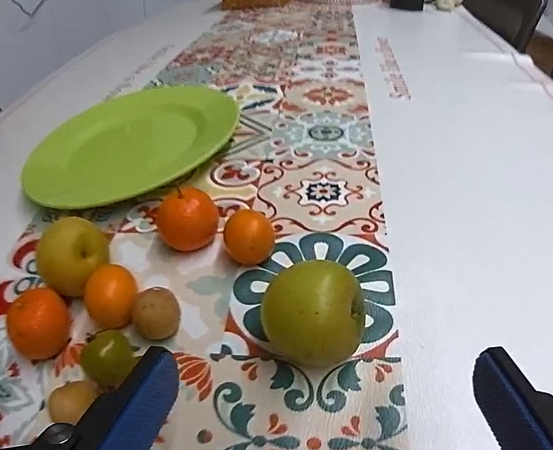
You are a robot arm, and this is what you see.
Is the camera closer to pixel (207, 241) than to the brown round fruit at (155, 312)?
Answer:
No.
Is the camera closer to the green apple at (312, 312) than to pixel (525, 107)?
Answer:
Yes.
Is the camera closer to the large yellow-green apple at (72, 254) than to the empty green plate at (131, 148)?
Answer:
Yes.
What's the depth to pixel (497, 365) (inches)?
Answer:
3.5 in.
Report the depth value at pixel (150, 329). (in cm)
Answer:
19.7 cm.
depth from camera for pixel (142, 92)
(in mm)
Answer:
440 mm.
